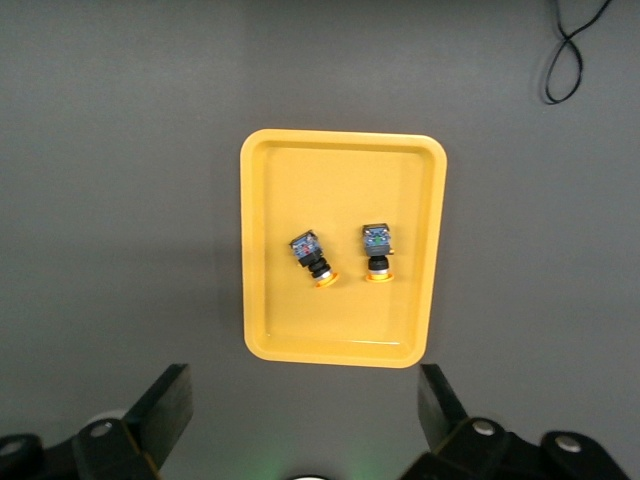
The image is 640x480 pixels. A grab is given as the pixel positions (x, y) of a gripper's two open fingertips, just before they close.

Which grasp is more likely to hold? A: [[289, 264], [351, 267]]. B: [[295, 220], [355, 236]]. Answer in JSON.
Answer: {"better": "A", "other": "slips"}

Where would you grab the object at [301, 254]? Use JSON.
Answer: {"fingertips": [[298, 266], [331, 248]]}

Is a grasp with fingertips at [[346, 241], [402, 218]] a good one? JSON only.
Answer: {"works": true}

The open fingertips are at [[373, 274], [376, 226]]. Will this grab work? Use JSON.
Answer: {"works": false, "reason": "too_narrow"}

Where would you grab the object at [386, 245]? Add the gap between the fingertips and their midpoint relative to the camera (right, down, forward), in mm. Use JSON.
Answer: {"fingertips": [[357, 251], [399, 248]], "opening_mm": 59, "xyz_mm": [78, 12, 546]}

